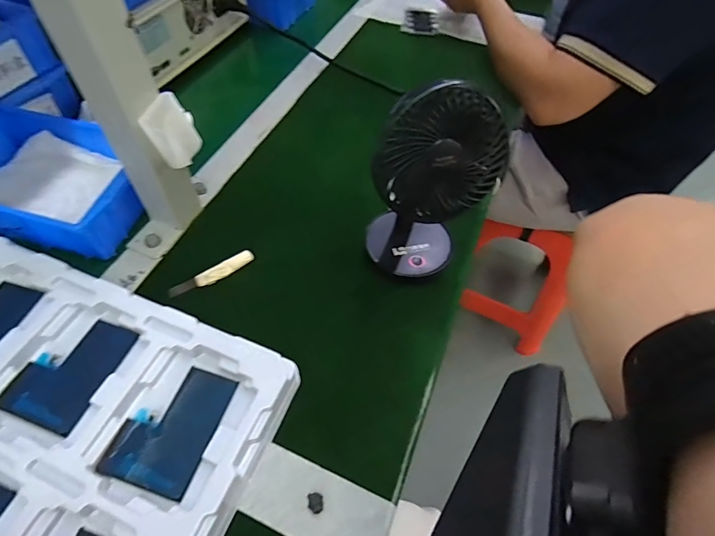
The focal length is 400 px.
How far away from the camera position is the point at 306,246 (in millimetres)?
502

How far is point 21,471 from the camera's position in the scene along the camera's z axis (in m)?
0.273

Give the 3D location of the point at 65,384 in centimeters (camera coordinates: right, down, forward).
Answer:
(-23.3, 9.3, 31.4)

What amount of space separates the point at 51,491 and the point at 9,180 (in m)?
0.361

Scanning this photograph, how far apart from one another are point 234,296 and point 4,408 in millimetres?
230

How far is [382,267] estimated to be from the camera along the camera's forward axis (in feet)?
1.325

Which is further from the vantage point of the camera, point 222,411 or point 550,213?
point 550,213

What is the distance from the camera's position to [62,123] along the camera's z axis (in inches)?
17.63

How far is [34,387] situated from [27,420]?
1.03 inches

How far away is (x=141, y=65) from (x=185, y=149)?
7.1cm

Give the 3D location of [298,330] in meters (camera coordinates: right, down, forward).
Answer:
(-0.074, 0.078, 0.494)

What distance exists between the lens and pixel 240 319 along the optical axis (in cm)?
48.1

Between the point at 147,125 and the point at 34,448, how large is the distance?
0.265 m

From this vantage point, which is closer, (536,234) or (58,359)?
(58,359)

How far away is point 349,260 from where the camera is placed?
1.653 ft

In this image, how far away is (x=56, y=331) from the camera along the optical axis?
339 mm

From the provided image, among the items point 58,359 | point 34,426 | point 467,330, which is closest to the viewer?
point 34,426

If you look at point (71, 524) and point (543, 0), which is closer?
point (71, 524)

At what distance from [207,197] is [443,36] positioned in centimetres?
50.8

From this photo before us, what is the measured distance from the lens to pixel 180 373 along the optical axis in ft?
1.058

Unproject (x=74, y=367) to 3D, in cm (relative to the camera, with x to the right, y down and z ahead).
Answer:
(-23.1, 8.2, 32.2)

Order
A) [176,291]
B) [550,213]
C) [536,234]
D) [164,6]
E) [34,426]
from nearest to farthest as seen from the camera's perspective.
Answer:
1. [34,426]
2. [176,291]
3. [164,6]
4. [550,213]
5. [536,234]

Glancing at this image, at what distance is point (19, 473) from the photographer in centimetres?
27.2
